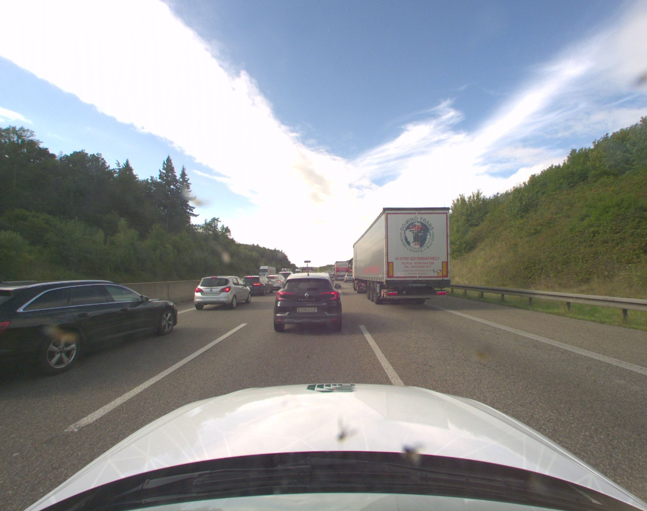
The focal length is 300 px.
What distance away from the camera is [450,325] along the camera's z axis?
8.24 metres

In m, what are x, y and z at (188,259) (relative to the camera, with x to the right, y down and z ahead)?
(-29.66, 0.98, 65.31)

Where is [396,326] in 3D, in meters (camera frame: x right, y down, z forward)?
(2.07, 2.02, 8.31)

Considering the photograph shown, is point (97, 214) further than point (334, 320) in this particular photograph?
Yes

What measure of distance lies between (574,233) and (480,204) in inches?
1242

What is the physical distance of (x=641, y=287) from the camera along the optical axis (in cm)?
1129

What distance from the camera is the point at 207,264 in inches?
2870

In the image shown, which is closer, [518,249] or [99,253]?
[518,249]

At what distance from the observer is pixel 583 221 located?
55.0ft

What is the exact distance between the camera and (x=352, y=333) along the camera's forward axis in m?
7.30

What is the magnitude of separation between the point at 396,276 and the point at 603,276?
10.5 metres

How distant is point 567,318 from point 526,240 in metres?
18.0

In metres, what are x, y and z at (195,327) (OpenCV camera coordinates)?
(-3.77, 2.09, 8.60)

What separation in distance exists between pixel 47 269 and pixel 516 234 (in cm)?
4976

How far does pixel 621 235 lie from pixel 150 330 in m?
20.0

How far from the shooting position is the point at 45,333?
4393 millimetres

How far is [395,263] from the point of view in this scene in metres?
11.3

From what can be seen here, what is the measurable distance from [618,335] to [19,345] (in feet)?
37.0

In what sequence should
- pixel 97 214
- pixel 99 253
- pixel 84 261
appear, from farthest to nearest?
pixel 97 214, pixel 99 253, pixel 84 261

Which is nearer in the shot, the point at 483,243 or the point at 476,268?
the point at 476,268

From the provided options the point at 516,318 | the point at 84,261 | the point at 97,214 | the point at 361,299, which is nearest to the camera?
the point at 516,318

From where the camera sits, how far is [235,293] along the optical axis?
13.2 m

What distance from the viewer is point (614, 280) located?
13.1m
